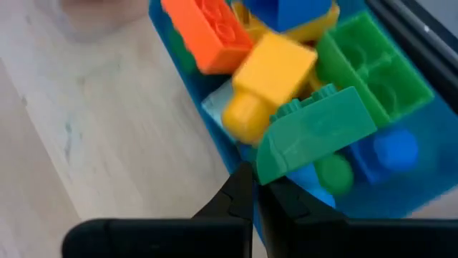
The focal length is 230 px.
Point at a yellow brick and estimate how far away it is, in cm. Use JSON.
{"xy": [269, 78], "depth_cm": 11.8}
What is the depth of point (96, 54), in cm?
21.1
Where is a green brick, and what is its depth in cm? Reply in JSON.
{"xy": [309, 132], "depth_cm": 8.3}
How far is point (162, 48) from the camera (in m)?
0.212
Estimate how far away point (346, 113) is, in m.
0.083
